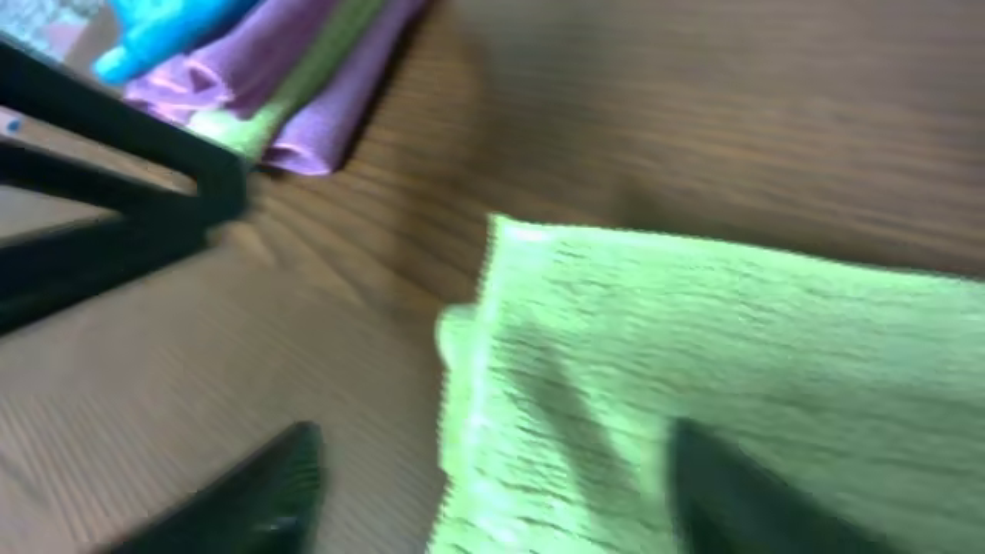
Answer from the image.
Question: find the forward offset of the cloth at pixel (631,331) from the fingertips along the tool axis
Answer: I'd say 1.6 inches.

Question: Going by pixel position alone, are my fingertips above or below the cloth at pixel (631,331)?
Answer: The fingertips appear below the cloth at pixel (631,331) in the picture.

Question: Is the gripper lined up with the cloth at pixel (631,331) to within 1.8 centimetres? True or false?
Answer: false

